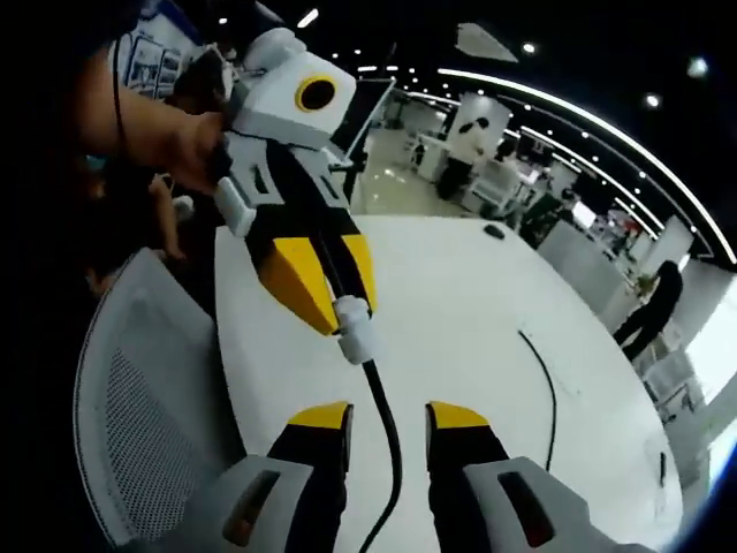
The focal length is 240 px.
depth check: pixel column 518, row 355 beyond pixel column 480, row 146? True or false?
false
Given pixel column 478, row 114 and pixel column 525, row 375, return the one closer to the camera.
pixel column 525, row 375
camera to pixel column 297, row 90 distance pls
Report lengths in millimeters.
98 mm
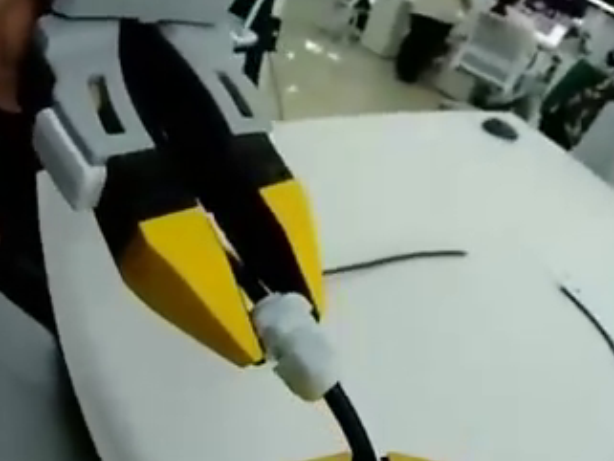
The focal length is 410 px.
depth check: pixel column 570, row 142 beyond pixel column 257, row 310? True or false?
true
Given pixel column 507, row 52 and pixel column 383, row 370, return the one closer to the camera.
pixel column 383, row 370
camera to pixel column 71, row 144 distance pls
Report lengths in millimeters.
91 mm
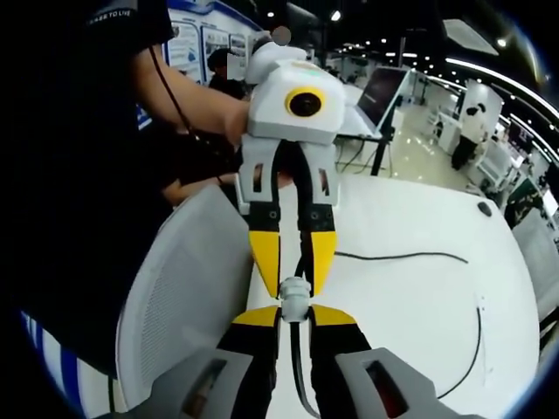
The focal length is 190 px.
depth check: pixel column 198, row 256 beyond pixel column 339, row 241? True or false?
false
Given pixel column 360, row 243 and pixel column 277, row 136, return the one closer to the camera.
pixel column 277, row 136
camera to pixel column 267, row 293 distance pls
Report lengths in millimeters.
324 mm
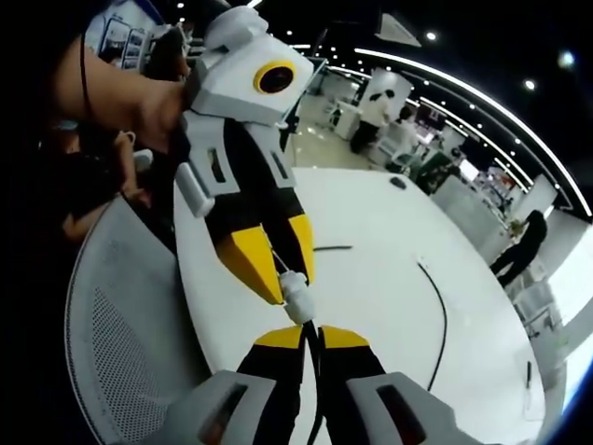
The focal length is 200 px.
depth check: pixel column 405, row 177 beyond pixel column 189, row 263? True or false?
true
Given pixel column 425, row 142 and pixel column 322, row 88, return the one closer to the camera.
pixel column 425, row 142
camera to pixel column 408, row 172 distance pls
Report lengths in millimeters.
2804 mm
